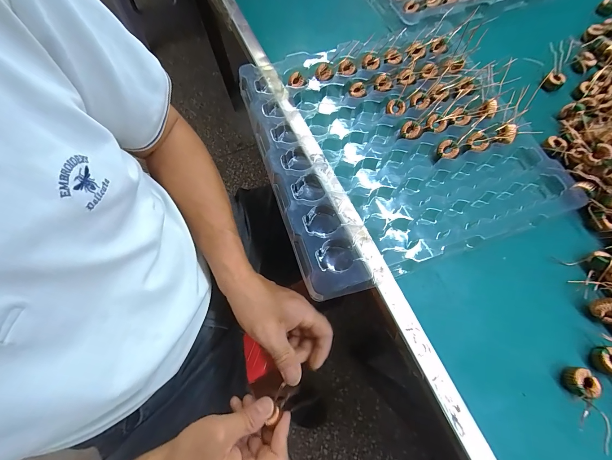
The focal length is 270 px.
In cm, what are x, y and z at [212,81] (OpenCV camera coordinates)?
(-45.7, -72.6, 131.5)

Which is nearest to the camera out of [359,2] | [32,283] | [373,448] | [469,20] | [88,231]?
[32,283]

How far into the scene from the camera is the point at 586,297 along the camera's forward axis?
0.247 meters

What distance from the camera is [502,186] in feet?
0.923

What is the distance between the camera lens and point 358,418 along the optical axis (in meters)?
0.817

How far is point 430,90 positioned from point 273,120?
0.627 ft

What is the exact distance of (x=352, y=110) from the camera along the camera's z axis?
0.320m

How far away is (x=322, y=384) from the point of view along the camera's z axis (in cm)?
85.0

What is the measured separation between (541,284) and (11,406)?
1.399 feet

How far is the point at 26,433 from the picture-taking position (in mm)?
185

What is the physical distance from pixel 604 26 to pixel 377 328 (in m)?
0.771

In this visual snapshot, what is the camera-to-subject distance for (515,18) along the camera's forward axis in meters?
0.407

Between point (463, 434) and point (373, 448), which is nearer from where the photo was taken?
point (463, 434)

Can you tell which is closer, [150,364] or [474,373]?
[474,373]

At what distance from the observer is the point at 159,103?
0.295 metres

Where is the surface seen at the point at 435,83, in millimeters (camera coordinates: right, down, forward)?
(155, -176, 323)

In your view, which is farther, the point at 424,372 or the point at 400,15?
the point at 400,15

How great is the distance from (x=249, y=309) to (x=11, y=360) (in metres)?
0.173

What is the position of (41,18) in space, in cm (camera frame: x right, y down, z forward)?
(-16.7, -13.4, 17.1)

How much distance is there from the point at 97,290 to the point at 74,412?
0.095 metres

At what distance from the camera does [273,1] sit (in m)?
0.449

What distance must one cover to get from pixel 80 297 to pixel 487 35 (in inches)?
24.45

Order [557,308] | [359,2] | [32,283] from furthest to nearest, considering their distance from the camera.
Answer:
[359,2], [557,308], [32,283]
